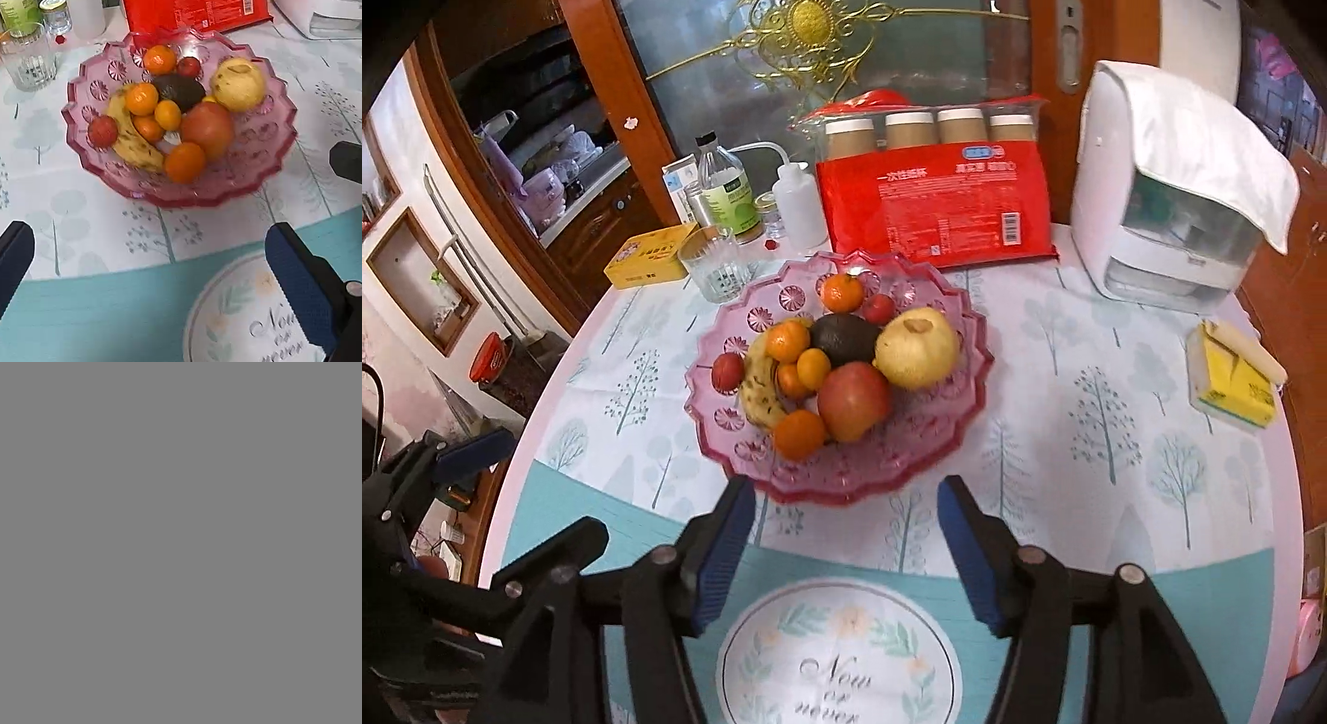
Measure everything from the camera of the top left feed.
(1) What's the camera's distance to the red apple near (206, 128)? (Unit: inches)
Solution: 12.6
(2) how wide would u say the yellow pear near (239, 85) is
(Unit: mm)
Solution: 66
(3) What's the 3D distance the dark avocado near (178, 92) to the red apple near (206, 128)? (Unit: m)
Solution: 0.072
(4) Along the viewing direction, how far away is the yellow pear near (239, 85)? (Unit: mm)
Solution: 320
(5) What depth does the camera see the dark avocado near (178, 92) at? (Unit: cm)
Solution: 36.8
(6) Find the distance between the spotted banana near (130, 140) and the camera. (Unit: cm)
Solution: 32.6
